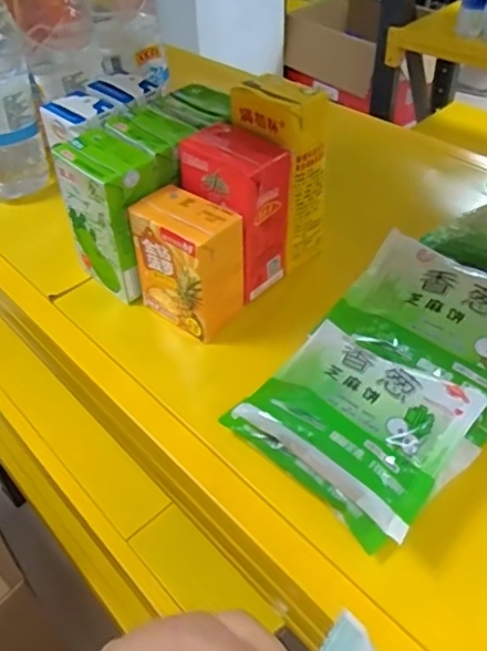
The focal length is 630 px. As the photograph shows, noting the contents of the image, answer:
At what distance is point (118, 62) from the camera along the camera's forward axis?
56.1 centimetres

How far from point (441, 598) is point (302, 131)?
26.8cm

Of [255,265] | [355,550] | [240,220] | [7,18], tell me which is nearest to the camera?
[355,550]

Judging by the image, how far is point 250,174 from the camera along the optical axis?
379mm

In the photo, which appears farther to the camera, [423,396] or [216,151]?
[216,151]

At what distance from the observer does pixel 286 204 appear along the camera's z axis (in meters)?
0.422

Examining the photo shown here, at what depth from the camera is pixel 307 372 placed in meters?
0.346

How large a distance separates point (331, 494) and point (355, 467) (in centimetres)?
2.2

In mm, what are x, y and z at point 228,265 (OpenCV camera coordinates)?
(-10, -39, 402)

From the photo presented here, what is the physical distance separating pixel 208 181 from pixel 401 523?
0.757 ft

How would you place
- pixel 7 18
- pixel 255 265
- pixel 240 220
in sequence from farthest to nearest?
pixel 7 18 > pixel 255 265 > pixel 240 220

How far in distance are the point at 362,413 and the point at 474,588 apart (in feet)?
0.300

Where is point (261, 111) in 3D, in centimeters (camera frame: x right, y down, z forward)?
(1.2, -14.1, 40.2)

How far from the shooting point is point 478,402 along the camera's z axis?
33.3cm

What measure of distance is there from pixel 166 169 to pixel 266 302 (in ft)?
0.388

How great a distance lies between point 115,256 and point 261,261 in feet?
0.333

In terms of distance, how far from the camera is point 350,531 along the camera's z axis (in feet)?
1.052

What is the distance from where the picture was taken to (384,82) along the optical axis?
1982 millimetres

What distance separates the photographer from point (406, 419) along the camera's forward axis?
32.3 cm

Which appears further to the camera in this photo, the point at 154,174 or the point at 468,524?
the point at 154,174

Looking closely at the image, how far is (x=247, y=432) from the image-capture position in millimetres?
356

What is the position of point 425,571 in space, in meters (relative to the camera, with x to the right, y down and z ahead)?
(0.084, 0.114, 0.316)
